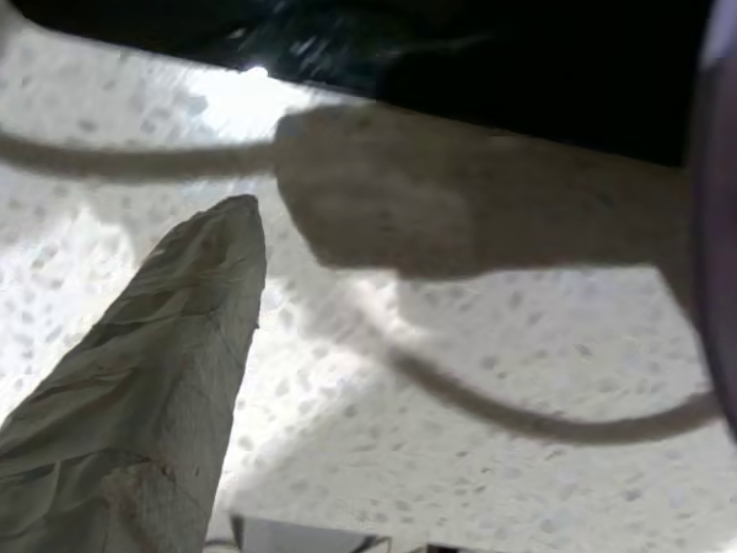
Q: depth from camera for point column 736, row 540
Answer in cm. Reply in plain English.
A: In camera coordinates, point column 736, row 540 has a depth of 16.5 cm.
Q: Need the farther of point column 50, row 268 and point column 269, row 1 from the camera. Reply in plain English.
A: Looking at point column 50, row 268 and point column 269, row 1, the one further back is point column 50, row 268.
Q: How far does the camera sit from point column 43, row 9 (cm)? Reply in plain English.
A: Relative to the camera, point column 43, row 9 sits at a depth of 12.6 cm.
